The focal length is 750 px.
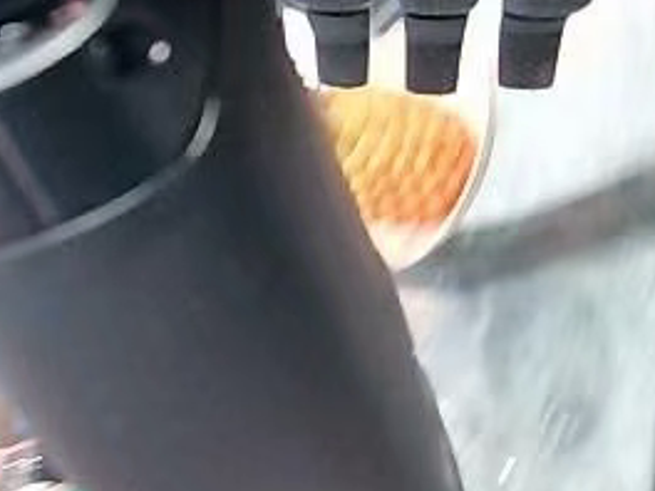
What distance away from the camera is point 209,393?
0.262 feet

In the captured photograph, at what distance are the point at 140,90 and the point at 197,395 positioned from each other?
0.033 m

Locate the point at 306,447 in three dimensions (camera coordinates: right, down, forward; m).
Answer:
(-0.002, 0.022, 0.089)

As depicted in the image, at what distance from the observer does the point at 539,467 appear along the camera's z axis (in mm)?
462

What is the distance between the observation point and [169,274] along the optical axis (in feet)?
0.230

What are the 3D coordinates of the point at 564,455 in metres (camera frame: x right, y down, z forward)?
(0.137, 0.119, 0.445)

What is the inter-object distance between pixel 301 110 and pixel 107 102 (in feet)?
0.070

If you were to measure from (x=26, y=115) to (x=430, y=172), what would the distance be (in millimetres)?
433

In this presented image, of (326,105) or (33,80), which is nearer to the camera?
(33,80)

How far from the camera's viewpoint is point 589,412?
1.415 ft

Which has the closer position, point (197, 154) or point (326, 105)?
point (197, 154)

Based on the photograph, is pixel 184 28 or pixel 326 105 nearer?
pixel 184 28

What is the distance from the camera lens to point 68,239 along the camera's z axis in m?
0.066

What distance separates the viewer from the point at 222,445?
0.278ft

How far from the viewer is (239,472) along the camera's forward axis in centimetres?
8.8

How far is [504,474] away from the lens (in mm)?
487

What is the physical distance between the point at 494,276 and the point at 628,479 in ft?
0.509

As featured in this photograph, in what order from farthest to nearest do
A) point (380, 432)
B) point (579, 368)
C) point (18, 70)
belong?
point (579, 368) → point (380, 432) → point (18, 70)

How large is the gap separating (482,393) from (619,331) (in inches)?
4.77

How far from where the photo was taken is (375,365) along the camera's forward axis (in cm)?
9.1

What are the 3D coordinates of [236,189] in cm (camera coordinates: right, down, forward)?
(-0.8, -0.5, 7.0)

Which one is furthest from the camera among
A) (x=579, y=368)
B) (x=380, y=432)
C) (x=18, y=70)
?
(x=579, y=368)

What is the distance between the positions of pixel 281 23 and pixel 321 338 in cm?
3.4
